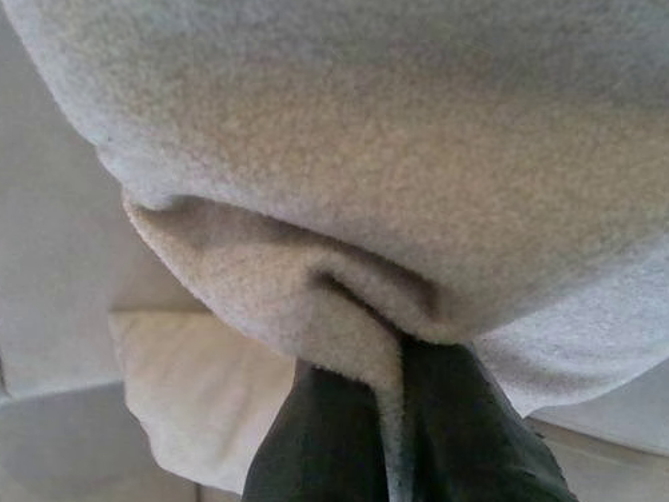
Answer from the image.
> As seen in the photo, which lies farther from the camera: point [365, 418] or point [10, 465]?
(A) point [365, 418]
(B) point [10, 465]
B
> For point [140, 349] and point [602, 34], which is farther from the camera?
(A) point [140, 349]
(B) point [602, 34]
A
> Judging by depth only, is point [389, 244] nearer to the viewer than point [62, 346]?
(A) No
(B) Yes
B
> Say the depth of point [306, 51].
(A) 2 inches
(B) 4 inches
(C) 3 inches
A
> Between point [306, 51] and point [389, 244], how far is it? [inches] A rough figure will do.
1 inch.
